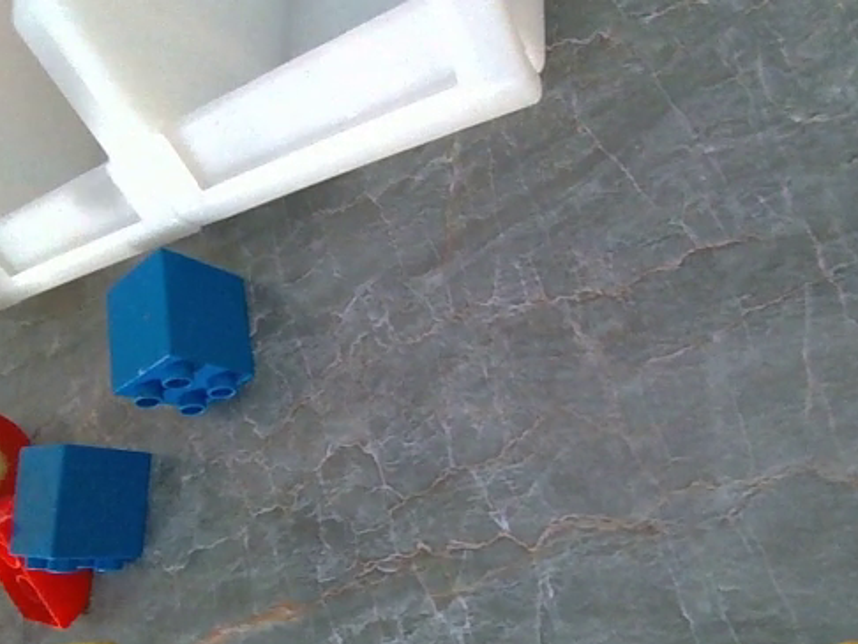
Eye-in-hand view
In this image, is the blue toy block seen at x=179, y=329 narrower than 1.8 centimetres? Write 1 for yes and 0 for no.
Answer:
0
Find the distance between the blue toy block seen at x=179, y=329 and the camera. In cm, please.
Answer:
20.9 centimetres
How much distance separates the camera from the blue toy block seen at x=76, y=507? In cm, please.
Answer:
23.1 centimetres
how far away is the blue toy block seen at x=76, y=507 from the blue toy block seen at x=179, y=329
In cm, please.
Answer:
7.6 centimetres
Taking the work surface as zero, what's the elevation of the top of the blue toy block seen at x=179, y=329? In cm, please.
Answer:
3.2 centimetres
